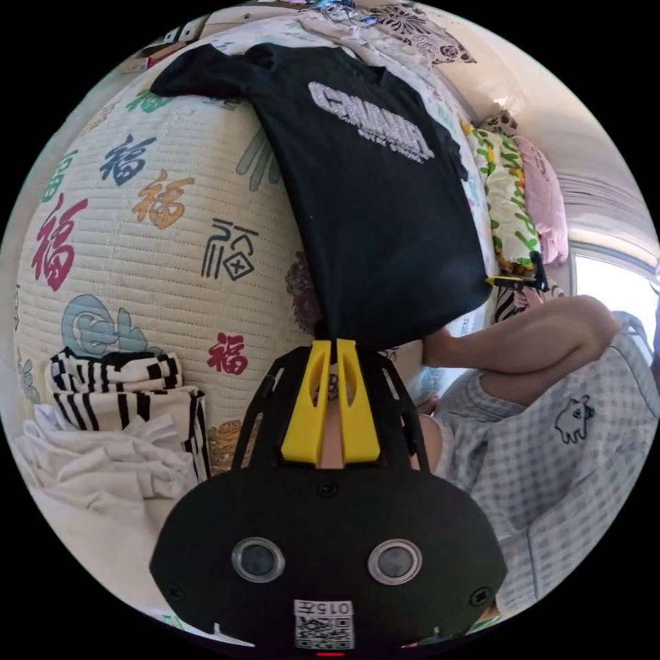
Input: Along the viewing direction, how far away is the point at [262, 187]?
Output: 179 millimetres
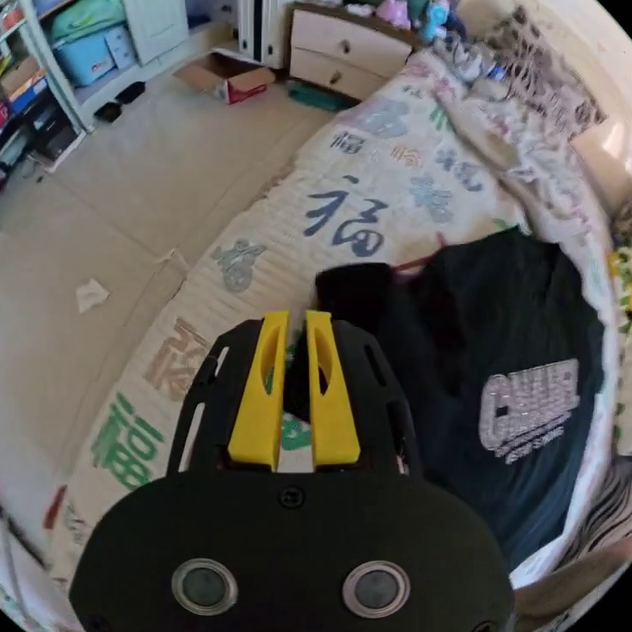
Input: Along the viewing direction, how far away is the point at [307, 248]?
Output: 278 millimetres
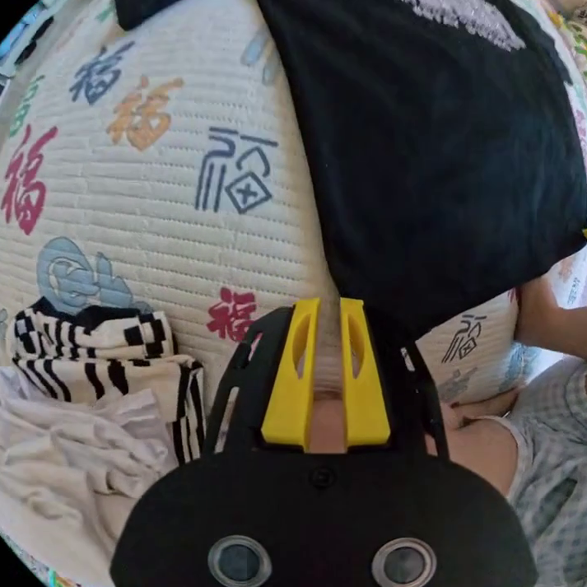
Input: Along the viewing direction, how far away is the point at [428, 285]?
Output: 198 millimetres
